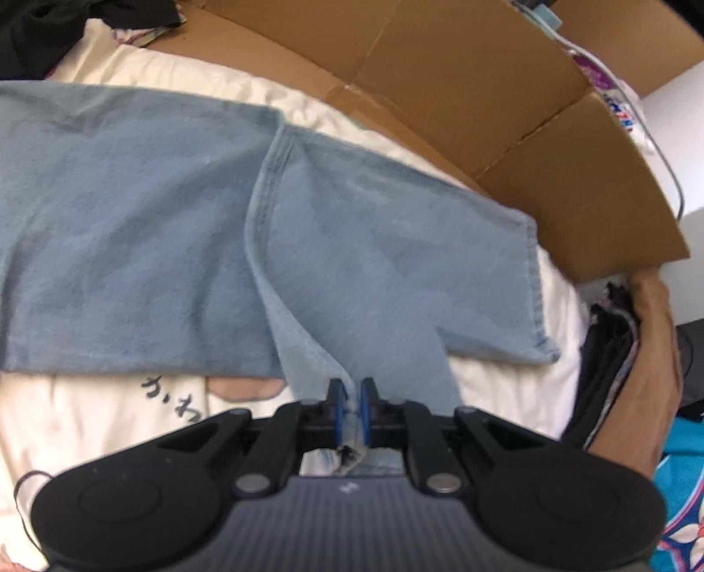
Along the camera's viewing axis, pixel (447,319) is 0.26 meters out.
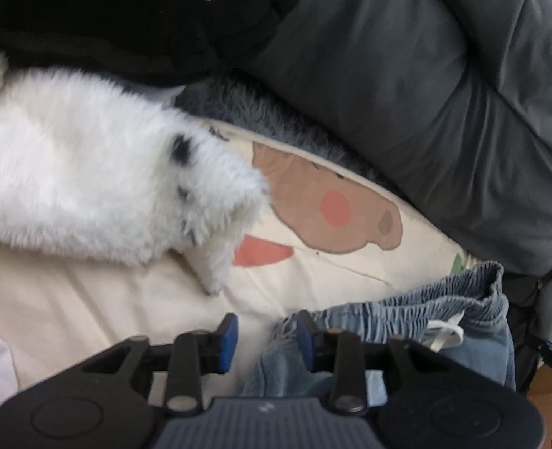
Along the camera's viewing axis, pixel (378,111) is 0.25 meters out.
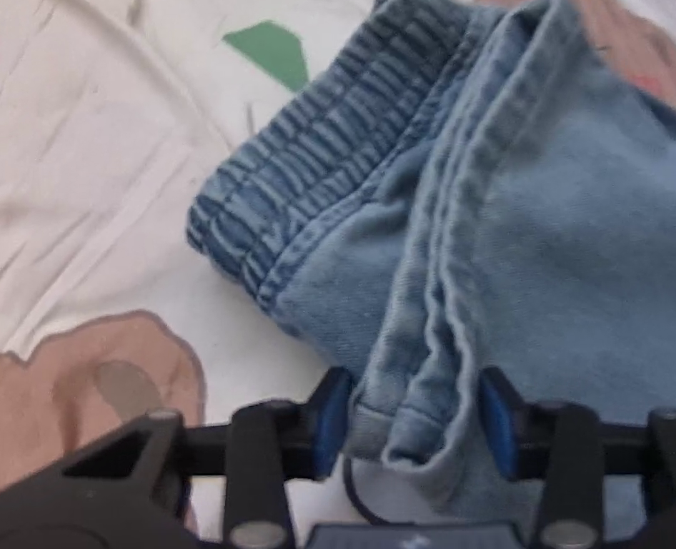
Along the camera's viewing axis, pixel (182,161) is 0.22 meters out.
